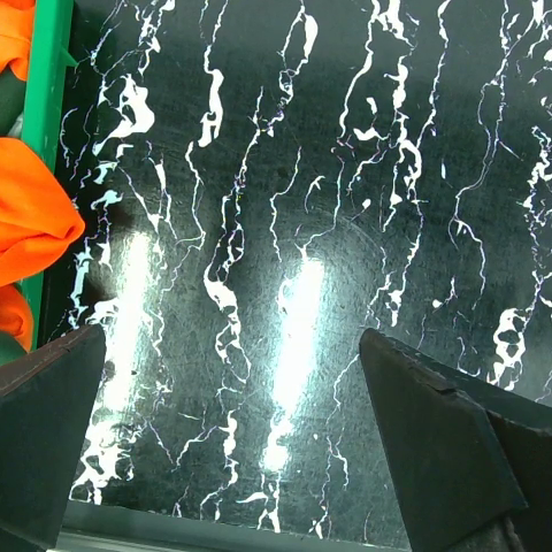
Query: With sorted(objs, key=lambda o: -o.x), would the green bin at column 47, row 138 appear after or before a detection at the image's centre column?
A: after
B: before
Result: A
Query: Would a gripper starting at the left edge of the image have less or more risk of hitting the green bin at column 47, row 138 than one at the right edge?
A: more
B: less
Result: A
